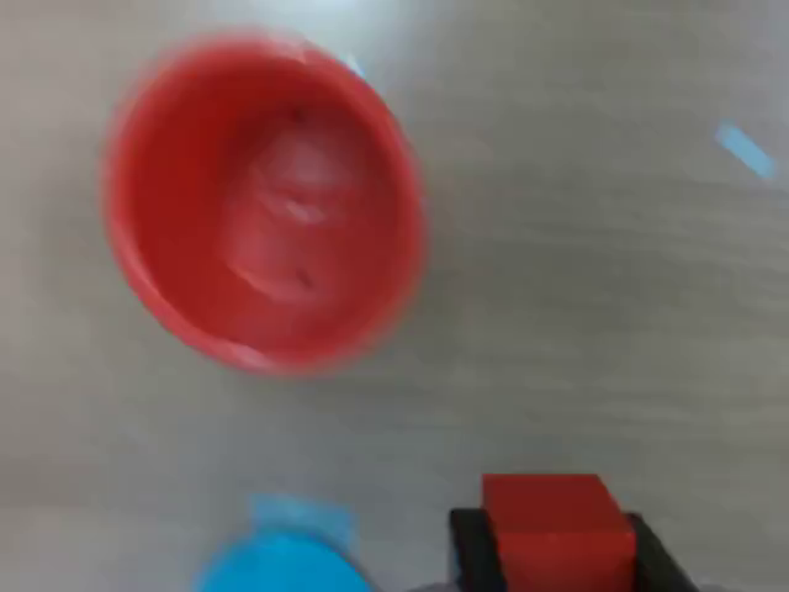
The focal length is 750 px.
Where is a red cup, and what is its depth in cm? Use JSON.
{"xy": [266, 218], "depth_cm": 29.4}
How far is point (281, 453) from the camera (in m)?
0.32
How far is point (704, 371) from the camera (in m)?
0.30
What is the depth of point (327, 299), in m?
0.30
